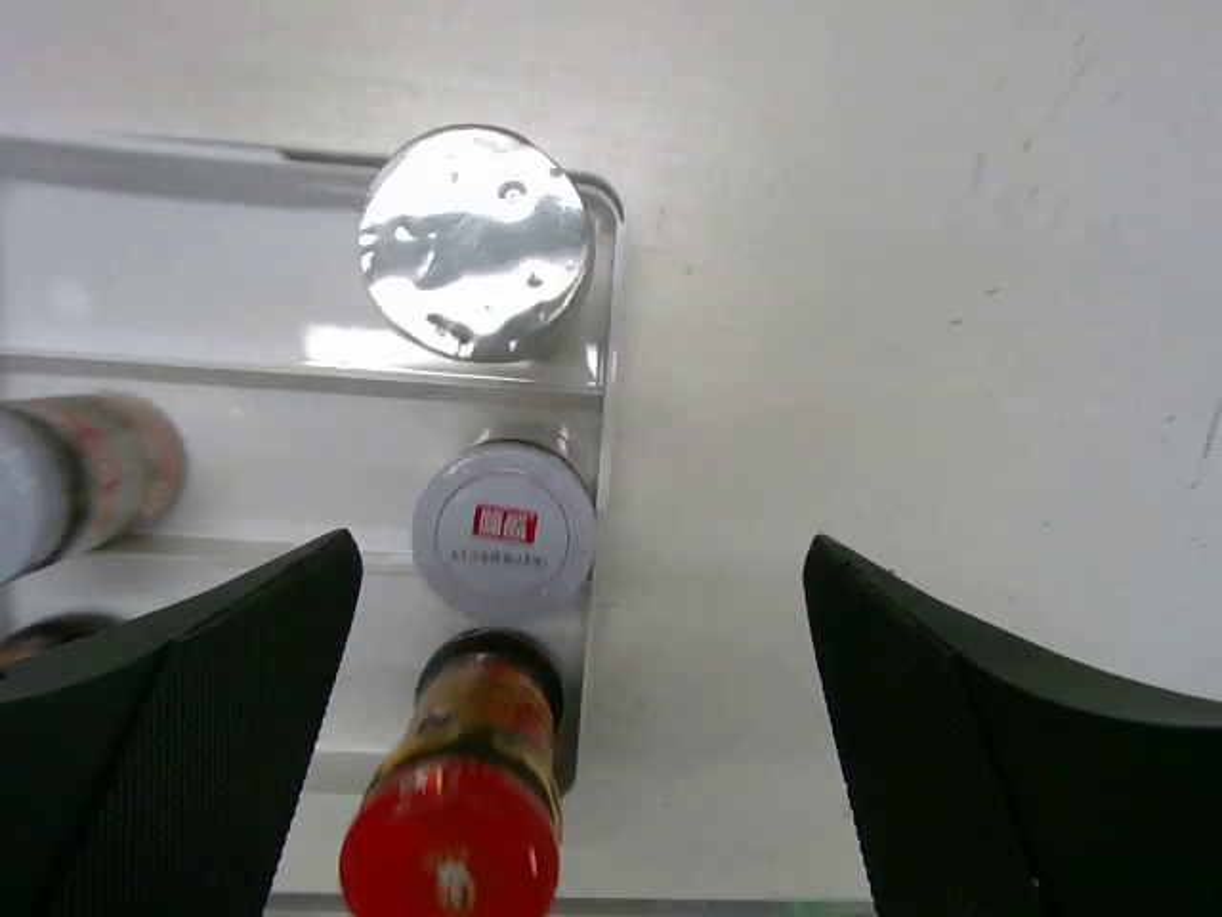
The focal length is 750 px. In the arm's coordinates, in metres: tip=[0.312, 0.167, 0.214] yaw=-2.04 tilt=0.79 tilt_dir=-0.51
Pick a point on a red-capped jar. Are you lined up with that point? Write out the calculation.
Red-capped jar: at (455, 826)
Where the gripper would land if lowered straight down: (582, 488)
Offset right in the image ≈ -0.036 m
Offset up in the image ≈ -0.095 m
Image right, in the arm's axes = (cos(yaw), sin(yaw)) = (cos(-2.04), sin(-2.04)) = (-0.452, -0.892)
Image up, in the arm's axes = (-sin(yaw), cos(yaw)) = (0.892, -0.452)
Move = offset right * image right + offset up * image up = -0.036 * (-0.452, -0.892) + (-0.095) * (0.892, -0.452) = (-0.068, 0.075) m
Target = tip + move = (0.312, 0.167) + (-0.068, 0.075) = (0.244, 0.242) m
Distance to move = sqrt((-0.068)^2 + 0.075^2) = 0.101 m
Lined up (within 0.02 m)? 0.101 >= 0.02, so no
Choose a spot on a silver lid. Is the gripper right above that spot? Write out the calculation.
Silver lid: at (472, 239)
Where the gripper would land if lowered straight down: (582, 488)
Offset right in the image ≈ -0.028 m
Offset up in the image ≈ 0.071 m
Image right, in the arm's axes = (cos(yaw), sin(yaw)) = (cos(-2.04), sin(-2.04)) = (-0.452, -0.892)
Image up, in the arm's axes = (-sin(yaw), cos(yaw)) = (0.892, -0.452)
Move = offset right * image right + offset up * image up = -0.028 * (-0.452, -0.892) + 0.071 * (0.892, -0.452) = (0.076, -0.007) m
Target = tip + move = (0.312, 0.167) + (0.076, -0.007) = (0.388, 0.160) m
Distance to move = sqrt(0.076^2 + (-0.007)^2) = 0.076 m
Lined up (within 0.02 m)? 0.076 >= 0.02, so no
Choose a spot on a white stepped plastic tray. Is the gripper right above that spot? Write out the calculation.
White stepped plastic tray: at (184, 276)
Where the gripper would land if lowered straight down: (582, 488)
Offset right in the image ≈ -0.177 m
Offset up in the image ≈ 0.083 m
Image right, in the arm's axes = (cos(yaw), sin(yaw)) = (cos(-2.04), sin(-2.04)) = (-0.452, -0.892)
Image up, in the arm's axes = (-sin(yaw), cos(yaw)) = (0.892, -0.452)
Move = offset right * image right + offset up * image up = -0.177 * (-0.452, -0.892) + 0.083 * (0.892, -0.452) = (0.154, 0.120) m
Target = tip + move = (0.312, 0.167) + (0.154, 0.120) = (0.466, 0.287) m
Distance to move = sqrt(0.154^2 + 0.120^2) = 0.195 m
Lined up (within 0.02 m)? 0.195 >= 0.02, so no
